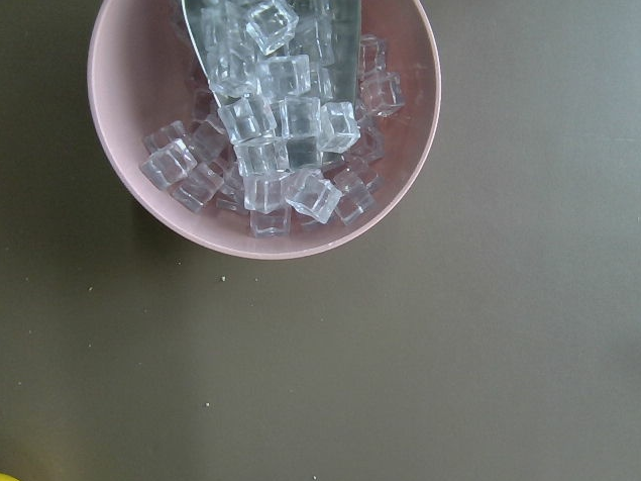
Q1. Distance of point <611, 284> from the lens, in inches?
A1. approx. 15.8 inches

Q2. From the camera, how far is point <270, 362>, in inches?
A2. approx. 14.6 inches

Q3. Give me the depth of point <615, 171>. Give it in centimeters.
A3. approx. 39.6 centimeters

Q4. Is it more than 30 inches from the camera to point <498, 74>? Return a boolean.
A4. false

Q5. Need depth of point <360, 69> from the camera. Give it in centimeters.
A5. approx. 31.7 centimeters

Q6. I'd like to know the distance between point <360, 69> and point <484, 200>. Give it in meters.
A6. approx. 0.151 meters

